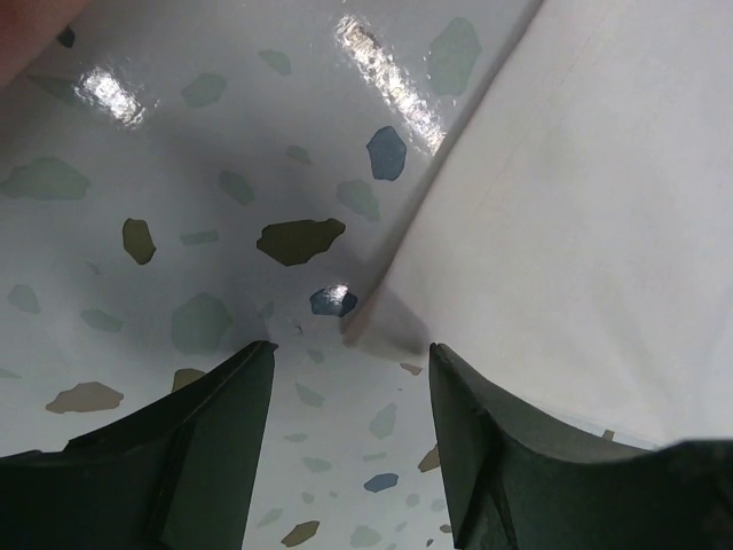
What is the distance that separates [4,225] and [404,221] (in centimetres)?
11.0

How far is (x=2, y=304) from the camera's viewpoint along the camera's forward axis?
125 mm

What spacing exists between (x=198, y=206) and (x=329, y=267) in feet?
0.141

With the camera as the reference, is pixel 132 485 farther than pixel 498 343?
No

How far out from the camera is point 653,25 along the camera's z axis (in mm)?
131

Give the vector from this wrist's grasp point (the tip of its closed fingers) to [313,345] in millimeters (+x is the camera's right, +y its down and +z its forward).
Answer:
(-13, -1, 8)

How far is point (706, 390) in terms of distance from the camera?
22.7 centimetres

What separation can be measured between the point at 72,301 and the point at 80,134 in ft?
0.161

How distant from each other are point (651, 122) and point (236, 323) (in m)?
0.151

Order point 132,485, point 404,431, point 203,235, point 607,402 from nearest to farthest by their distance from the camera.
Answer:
point 132,485
point 203,235
point 404,431
point 607,402

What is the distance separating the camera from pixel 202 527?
8.6 cm

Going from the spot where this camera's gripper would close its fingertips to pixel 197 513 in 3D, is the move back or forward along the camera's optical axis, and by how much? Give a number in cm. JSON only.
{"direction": "back", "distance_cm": 6.5}

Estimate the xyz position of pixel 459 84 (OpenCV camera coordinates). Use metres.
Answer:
(0.024, -0.055, 0.126)

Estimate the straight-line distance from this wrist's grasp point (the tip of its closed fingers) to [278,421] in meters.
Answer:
0.046

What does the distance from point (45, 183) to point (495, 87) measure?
0.124 m

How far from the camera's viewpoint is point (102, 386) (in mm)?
144

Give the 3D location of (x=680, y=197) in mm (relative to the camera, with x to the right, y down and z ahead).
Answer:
(114, -30, 164)

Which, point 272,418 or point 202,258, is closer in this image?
point 202,258

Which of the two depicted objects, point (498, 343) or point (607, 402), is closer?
point (498, 343)

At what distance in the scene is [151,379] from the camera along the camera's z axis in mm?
148

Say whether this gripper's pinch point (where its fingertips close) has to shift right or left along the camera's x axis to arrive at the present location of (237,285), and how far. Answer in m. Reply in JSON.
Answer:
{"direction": "left", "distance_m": 0.034}

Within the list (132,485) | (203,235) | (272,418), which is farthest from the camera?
(272,418)

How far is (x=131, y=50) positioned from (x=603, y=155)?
0.141 m

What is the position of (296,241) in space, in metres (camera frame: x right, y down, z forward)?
(-0.024, -0.011, 0.137)

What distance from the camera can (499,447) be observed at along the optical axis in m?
0.072

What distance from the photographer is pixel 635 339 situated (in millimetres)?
195

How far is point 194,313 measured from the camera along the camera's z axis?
0.140 metres
